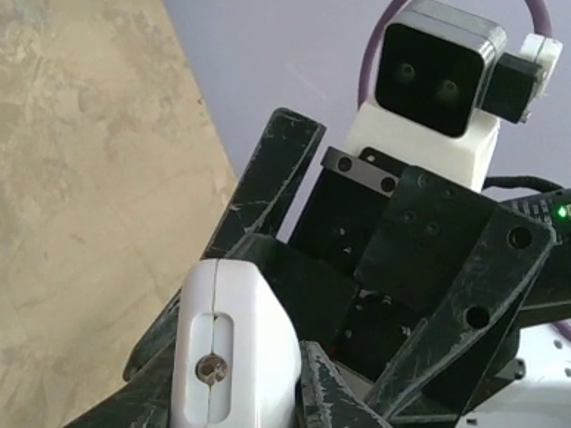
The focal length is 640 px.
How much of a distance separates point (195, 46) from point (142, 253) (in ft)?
0.983

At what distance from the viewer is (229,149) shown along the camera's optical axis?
29.87 inches

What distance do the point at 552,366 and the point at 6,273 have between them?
0.336 metres

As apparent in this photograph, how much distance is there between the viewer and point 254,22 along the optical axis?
0.696 m

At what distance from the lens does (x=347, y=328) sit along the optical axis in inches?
9.75

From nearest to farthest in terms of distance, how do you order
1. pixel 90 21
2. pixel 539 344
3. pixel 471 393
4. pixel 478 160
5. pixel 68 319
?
pixel 471 393 → pixel 478 160 → pixel 539 344 → pixel 68 319 → pixel 90 21

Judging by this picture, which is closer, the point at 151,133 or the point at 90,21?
the point at 90,21

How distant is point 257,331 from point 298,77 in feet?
2.062

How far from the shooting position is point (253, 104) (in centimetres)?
73.0

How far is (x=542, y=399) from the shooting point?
38.6cm

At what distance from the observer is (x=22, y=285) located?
0.388m

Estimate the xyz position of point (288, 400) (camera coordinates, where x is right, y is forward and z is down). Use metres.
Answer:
(0.000, 0.105, 0.031)

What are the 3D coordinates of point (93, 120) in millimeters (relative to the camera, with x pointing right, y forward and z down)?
(-150, 499, -73)

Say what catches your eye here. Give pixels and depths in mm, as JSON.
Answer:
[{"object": "white remote control", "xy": [230, 390], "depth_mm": 97}]

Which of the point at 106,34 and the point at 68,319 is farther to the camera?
the point at 106,34

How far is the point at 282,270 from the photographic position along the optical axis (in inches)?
9.73

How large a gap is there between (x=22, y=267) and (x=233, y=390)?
13.13 inches

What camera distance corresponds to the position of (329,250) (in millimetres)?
256
